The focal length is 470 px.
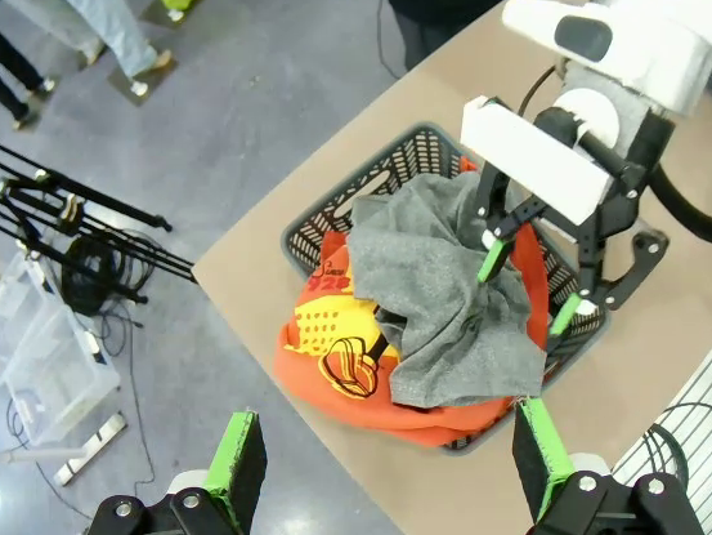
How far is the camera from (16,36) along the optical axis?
8.064 feet

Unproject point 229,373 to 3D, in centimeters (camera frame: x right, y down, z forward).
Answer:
(-43.8, 36.3, 155.2)

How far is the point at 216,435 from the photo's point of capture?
4.952ft

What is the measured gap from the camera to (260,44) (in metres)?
1.881

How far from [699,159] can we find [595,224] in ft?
1.576

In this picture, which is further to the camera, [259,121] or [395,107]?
[259,121]

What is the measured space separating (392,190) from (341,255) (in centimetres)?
14.9

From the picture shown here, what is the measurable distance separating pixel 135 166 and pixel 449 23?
1562 millimetres

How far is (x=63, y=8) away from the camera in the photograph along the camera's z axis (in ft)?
5.682

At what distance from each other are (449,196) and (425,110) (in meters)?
0.238

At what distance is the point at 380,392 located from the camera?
404 mm

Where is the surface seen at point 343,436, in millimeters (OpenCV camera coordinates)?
(-17, 214, 569)

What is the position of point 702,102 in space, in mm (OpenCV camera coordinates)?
(547, -265, 563)

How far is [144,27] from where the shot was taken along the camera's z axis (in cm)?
210.4

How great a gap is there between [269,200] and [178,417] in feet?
3.962

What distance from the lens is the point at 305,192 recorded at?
2.162ft

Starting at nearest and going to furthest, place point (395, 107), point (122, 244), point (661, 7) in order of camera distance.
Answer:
1. point (661, 7)
2. point (395, 107)
3. point (122, 244)

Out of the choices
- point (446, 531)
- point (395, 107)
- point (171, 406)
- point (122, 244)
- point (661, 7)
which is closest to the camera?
point (661, 7)

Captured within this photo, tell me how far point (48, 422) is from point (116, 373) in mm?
447

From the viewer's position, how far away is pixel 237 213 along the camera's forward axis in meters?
1.687

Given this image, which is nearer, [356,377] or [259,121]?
[356,377]

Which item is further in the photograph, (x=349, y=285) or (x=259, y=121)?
(x=259, y=121)

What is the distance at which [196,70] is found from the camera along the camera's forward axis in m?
1.925
